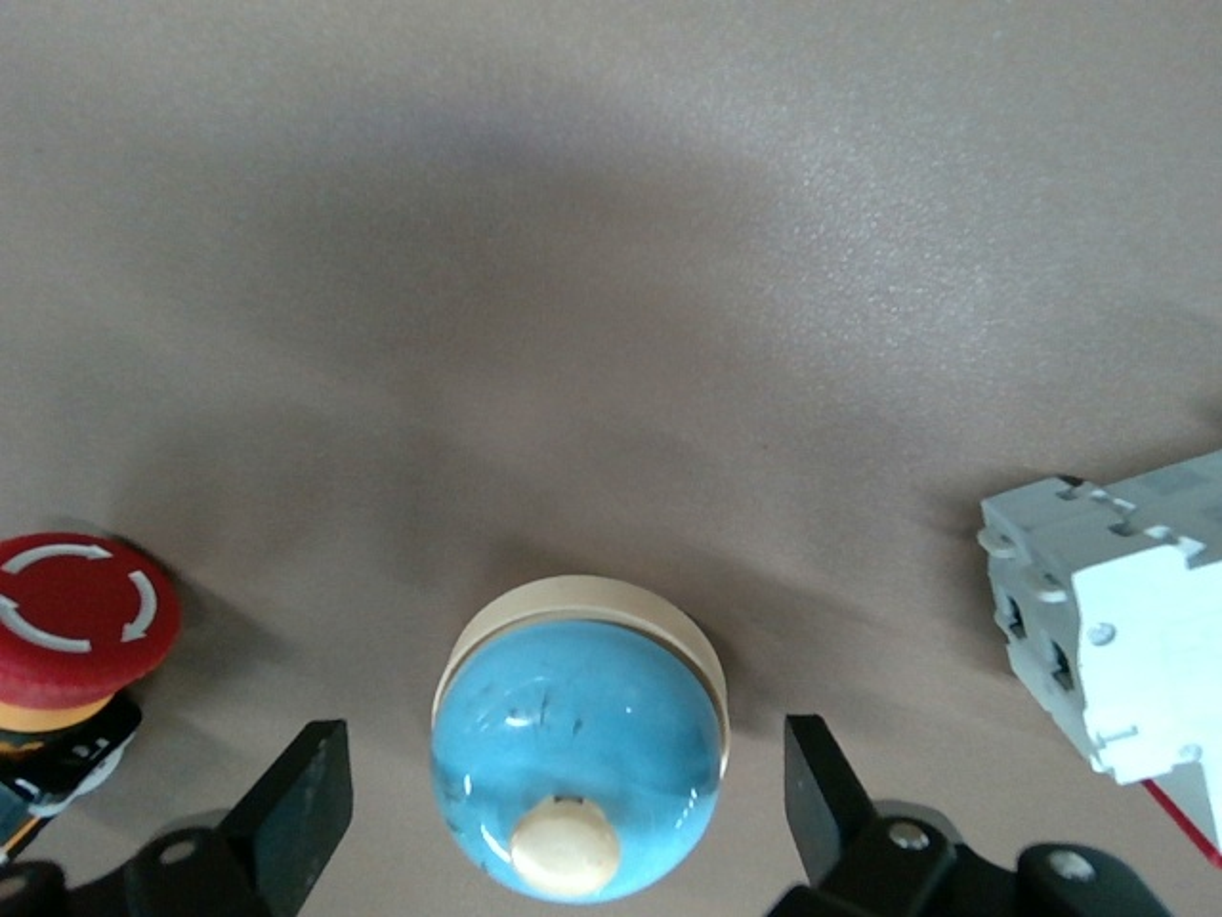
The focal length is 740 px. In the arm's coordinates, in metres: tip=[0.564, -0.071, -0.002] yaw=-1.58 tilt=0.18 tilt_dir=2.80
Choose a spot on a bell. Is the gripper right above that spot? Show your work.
Bell: pixel (575, 765)
Going straight down, the gripper lands at: (566, 730)
Error right in the image ≈ 0.006 m
Error up in the image ≈ 0.017 m (measured in the arm's xy plane; from this camera angle, the point appears below the landing spot)
Image right, in the arm's axes = (cos(yaw), sin(yaw)) = (cos(-1.58), sin(-1.58)) = (-0.009, -1.000)
Image up, in the arm's axes = (-sin(yaw), cos(yaw)) = (1.000, -0.009)
Move = error right × image right + error up × image up = 0.006 × (-0.009, -1.000) + 0.017 × (1.000, -0.009) = (0.017, -0.006) m
Goal = tip + move = (0.564, -0.071) + (0.017, -0.006) = (0.581, -0.077) m
Distance to move = √(0.017² + (-0.006)²) = 0.018 m
Lined up (within 0.02 m)? 0.018 < 0.02, so yes
